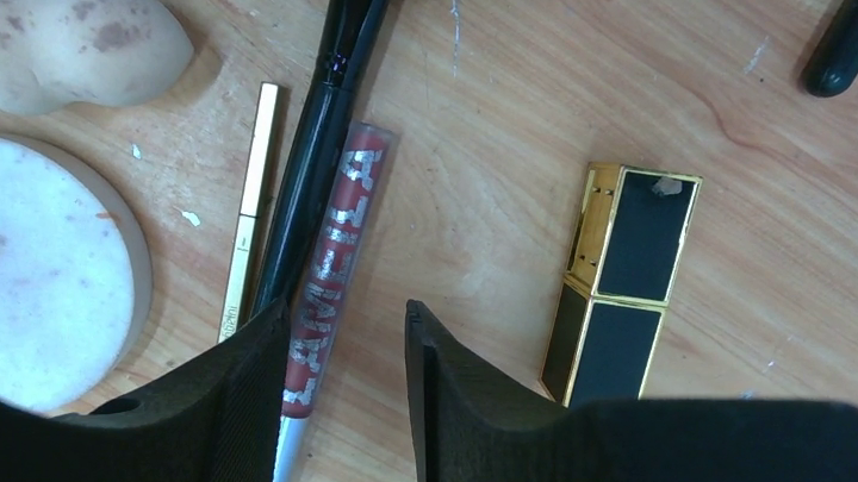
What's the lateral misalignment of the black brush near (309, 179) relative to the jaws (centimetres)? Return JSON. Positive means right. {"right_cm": -1.2}
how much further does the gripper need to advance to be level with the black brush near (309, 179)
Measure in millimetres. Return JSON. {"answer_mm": 29}
